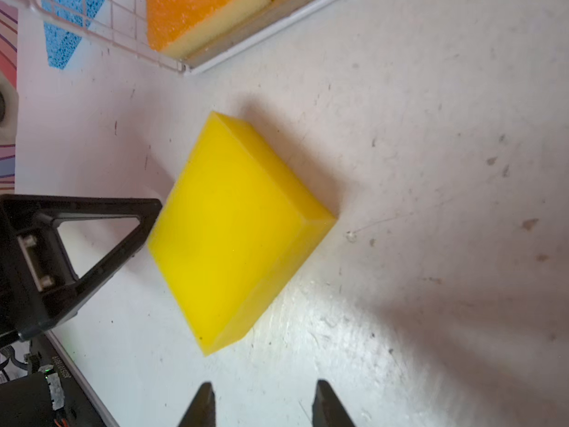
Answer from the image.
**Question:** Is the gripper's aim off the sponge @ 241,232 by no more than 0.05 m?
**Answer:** yes

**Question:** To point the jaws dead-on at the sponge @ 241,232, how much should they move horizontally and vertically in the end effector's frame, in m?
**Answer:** left by 0.006 m, then up by 0.024 m

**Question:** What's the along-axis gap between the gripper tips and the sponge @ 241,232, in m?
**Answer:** about 0.054 m

